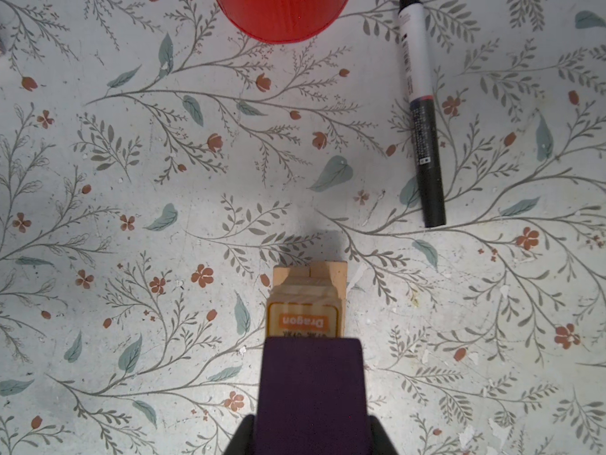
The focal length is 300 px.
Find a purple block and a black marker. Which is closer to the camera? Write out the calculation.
Purple block: at (311, 435), depth ≈ 7.6 cm
Black marker: at (418, 38), depth ≈ 19.8 cm
Comparison: 7.6 < 19.8
Closer: purple block
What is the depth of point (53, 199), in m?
0.23
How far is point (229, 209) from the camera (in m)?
0.23
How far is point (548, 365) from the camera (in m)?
0.23
